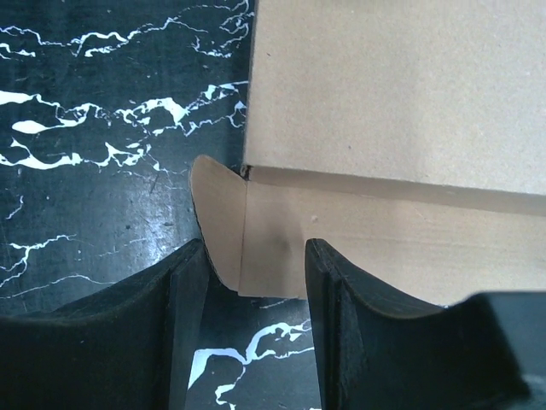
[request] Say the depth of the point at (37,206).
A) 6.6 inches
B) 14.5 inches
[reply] A)
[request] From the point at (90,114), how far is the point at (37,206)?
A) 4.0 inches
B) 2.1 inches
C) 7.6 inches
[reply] B)
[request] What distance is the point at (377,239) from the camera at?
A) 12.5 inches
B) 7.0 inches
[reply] B)
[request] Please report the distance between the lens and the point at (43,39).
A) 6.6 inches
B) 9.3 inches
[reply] A)
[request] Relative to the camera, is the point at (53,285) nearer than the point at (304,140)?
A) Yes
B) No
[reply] B)
